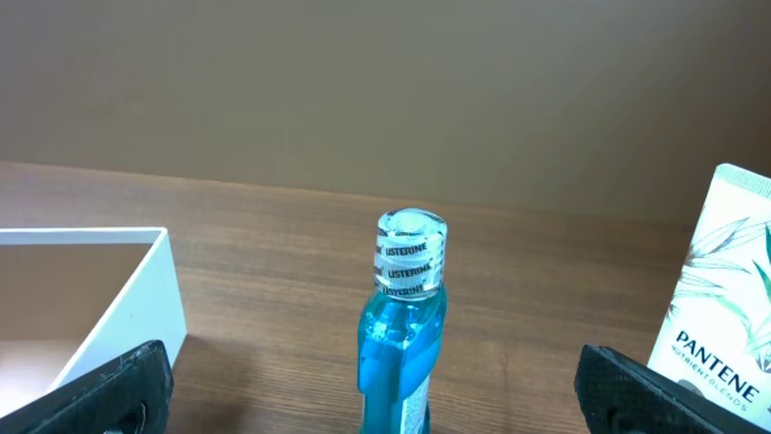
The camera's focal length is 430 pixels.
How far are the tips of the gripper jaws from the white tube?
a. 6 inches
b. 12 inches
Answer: a
